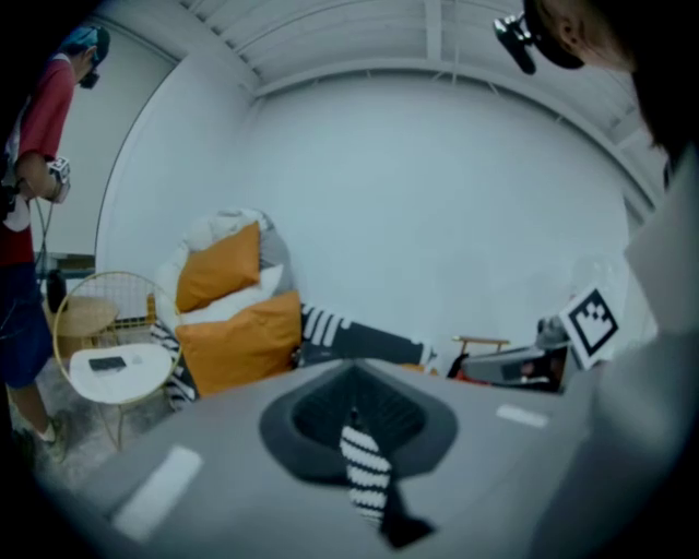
Which has the larger distance to the camera, pixel (317, 129) or pixel (436, 156)?
[a] pixel (436, 156) [b] pixel (317, 129)
Answer: [b]
Guess how far pixel (401, 146) is from the lens.
[a] 0.495 meters [b] 0.862 meters
Answer: [b]
what depth is pixel (376, 214) at
[a] 0.557 meters [b] 0.213 meters [c] 0.902 meters [d] 0.344 meters
Answer: [c]
how far pixel (246, 346) from pixel (208, 230)
[a] 1.526 meters [b] 0.216 meters [c] 0.795 meters [d] 0.414 meters
Answer: [c]
pixel (208, 230) further than 2 meters from cam
[a] No [b] Yes
Answer: [a]
Estimate depth: pixel (246, 346).
[a] 0.713 meters [b] 0.429 meters [c] 1.185 meters [d] 1.968 meters
Answer: [b]
How much distance lies between pixel (401, 146) and pixel (376, 214), point to point?
[a] 0.270 meters [b] 0.143 meters [c] 0.510 meters
Answer: [c]
Tell me the distance from the viewpoint to pixel (463, 300).
[a] 1.869 meters [b] 2.911 meters [c] 0.771 meters [d] 1.201 meters
Answer: [c]
